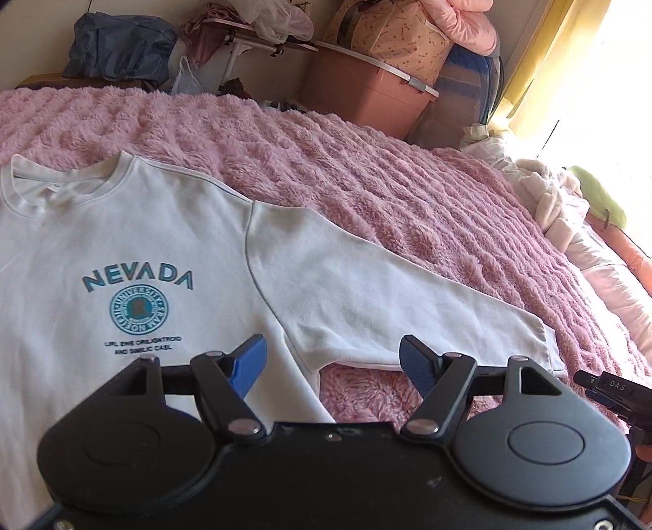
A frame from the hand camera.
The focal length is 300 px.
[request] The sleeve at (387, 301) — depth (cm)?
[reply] 30
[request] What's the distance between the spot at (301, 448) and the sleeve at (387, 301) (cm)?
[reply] 26
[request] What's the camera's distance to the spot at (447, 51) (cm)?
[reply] 106
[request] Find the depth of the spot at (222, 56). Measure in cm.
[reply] 115
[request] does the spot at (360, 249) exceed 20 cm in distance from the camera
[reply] Yes.
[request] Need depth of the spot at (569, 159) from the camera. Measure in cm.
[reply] 109
